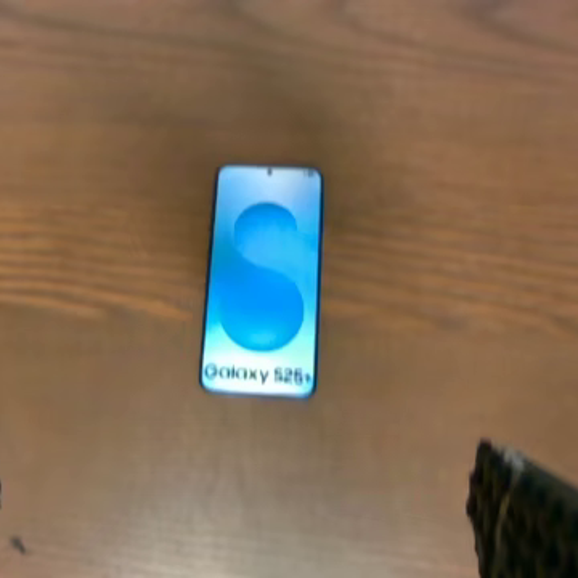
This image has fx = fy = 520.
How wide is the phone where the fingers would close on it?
0.073 m.
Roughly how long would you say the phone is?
0.153 m.
